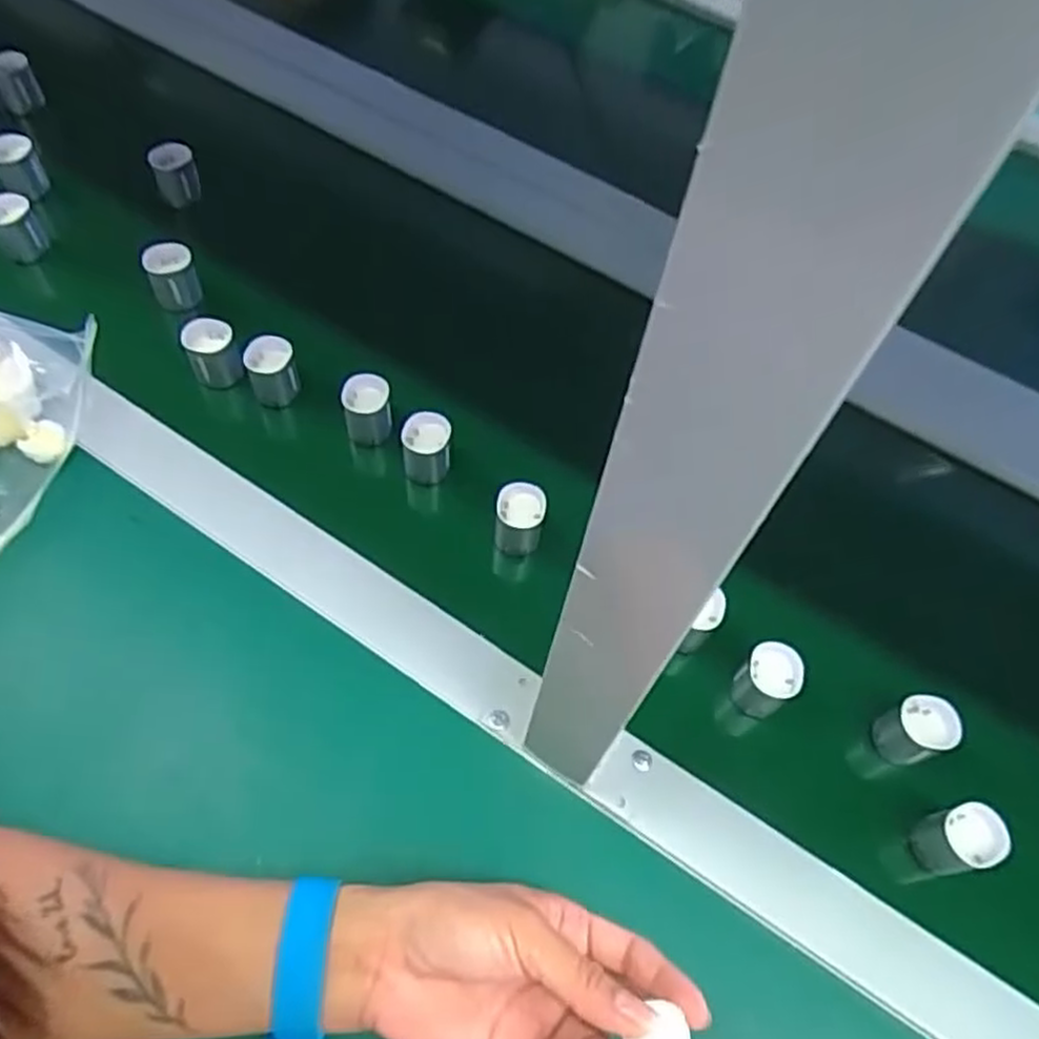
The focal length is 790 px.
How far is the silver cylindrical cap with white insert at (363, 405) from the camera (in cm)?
51.1
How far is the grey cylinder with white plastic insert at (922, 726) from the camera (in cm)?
42.0
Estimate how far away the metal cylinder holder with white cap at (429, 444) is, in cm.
49.7
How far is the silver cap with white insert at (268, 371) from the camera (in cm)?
52.2
